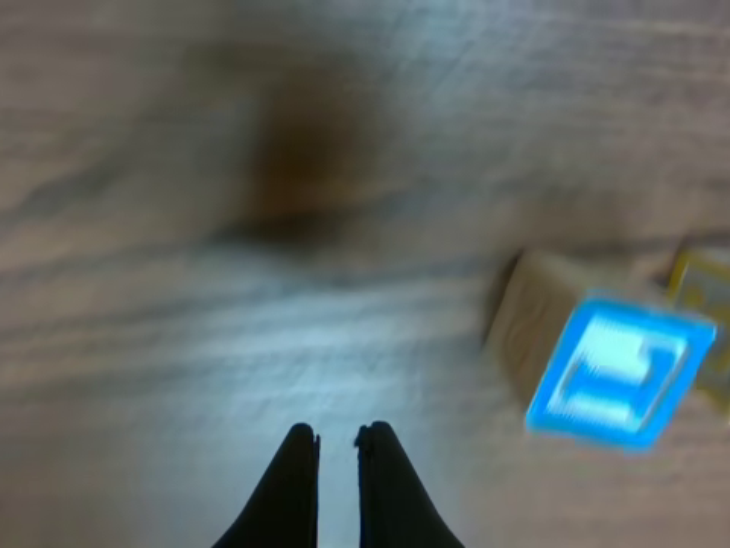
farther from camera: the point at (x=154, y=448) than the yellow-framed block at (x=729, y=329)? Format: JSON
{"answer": true}
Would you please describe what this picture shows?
A dark two-fingered gripper is above a wood-grain surface, with a blue-and-white-faced block to the right and part of a yellow-edged block at the right edge.
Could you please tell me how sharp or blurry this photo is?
Quite blurry overall
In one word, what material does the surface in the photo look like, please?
Wood
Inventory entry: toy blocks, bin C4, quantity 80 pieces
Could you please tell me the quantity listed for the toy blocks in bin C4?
The listed quantity is 80 pieces.
